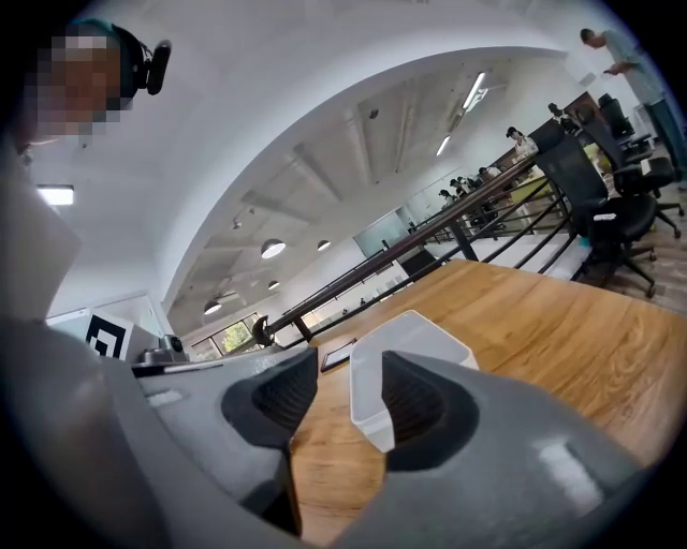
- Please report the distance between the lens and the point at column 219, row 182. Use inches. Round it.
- 49 inches
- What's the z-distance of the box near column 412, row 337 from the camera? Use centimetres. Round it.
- 32 centimetres
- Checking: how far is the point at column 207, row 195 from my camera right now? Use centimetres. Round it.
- 131 centimetres
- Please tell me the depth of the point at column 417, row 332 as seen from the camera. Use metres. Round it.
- 0.32 metres
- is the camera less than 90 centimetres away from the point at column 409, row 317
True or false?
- true
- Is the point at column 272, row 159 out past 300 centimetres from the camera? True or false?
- false
